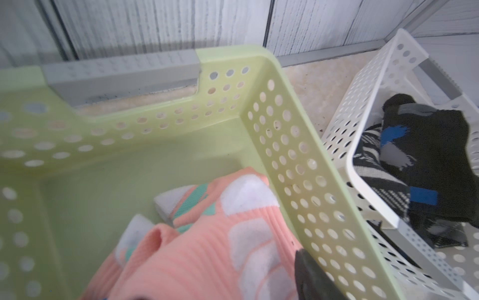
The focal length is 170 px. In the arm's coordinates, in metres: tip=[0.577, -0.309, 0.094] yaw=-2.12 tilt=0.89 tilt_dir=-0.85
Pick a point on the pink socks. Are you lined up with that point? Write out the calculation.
Pink socks: at (207, 246)
Going straight down, the gripper lands at: (245, 254)
Gap right in the picture ≈ -0.023 m
Gap up in the picture ≈ 0.005 m
Picture right, in the arm's axes = (cos(yaw), sin(yaw)) = (cos(-2.12), sin(-2.12)) = (-0.522, -0.853)
Picture up, in the arm's axes = (-sin(yaw), cos(yaw)) = (0.853, -0.522)
Move = gap right × picture right + gap up × picture up = -0.023 × (-0.522, -0.853) + 0.005 × (0.853, -0.522) = (0.016, 0.017) m
Target = tip + move = (0.577, -0.309) + (0.016, 0.017) = (0.593, -0.292) m
Distance to move = √(0.016² + 0.017²) = 0.023 m
Lined up (within 0.02 m)? 0.023 ≥ 0.02, so no
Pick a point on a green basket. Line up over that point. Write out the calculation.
Green basket: at (285, 130)
Going straight down, the gripper lands at: (245, 254)
Gap right in the picture ≈ 0.043 m
Gap up in the picture ≈ 0.089 m
Picture right, in the arm's axes = (cos(yaw), sin(yaw)) = (cos(-2.12), sin(-2.12)) = (-0.522, -0.853)
Picture up, in the arm's axes = (-sin(yaw), cos(yaw)) = (0.853, -0.522)
Move = gap right × picture right + gap up × picture up = 0.043 × (-0.522, -0.853) + 0.089 × (0.853, -0.522) = (0.053, -0.083) m
Target = tip + move = (0.577, -0.309) + (0.053, -0.083) = (0.630, -0.392) m
Distance to move = √(0.053² + (-0.083)²) = 0.098 m
Lined up before moving (within 0.02 m)? 0.098 ≥ 0.02, so no
